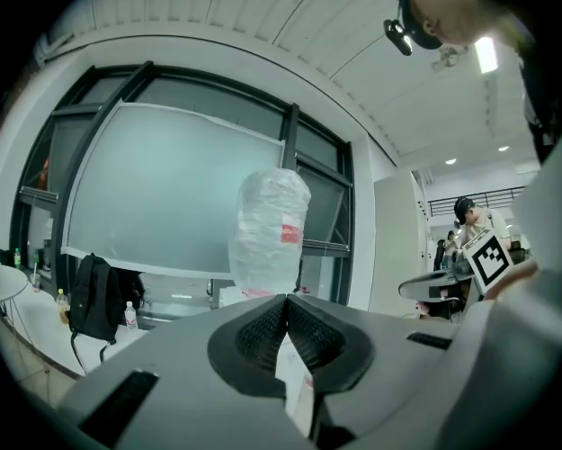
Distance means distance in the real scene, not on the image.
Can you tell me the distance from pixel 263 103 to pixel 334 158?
111.4 centimetres

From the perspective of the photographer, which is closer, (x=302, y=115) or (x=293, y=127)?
(x=293, y=127)

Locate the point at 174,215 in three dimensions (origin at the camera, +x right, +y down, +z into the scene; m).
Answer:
(-0.695, -0.062, 0.763)

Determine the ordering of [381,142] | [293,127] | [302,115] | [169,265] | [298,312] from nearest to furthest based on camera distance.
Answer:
[298,312], [169,265], [293,127], [302,115], [381,142]

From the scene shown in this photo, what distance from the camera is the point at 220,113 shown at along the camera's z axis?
3.206 ft

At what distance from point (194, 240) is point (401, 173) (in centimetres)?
186.8

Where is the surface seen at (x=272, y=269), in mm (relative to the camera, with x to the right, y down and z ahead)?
(-25, 135, 400)

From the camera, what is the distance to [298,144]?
1.363 meters

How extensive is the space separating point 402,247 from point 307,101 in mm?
1760

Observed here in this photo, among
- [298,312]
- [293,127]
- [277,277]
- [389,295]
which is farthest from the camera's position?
[293,127]

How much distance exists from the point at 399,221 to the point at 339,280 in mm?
897

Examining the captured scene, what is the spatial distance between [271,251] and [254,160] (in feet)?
3.017

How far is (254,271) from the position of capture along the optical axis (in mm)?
392

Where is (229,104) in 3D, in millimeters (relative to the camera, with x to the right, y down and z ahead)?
(-503, -1168, 1022)

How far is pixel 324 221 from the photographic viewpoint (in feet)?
4.745

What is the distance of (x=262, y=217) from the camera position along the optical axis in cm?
41.4

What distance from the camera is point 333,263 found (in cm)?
155.5

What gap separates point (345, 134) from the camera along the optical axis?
1.539m

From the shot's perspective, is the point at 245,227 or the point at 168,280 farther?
the point at 168,280

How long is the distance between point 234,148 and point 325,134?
4.141 feet

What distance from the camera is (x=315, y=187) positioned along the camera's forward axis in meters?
1.370

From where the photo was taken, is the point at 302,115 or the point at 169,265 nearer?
the point at 169,265

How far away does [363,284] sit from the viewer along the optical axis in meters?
1.196
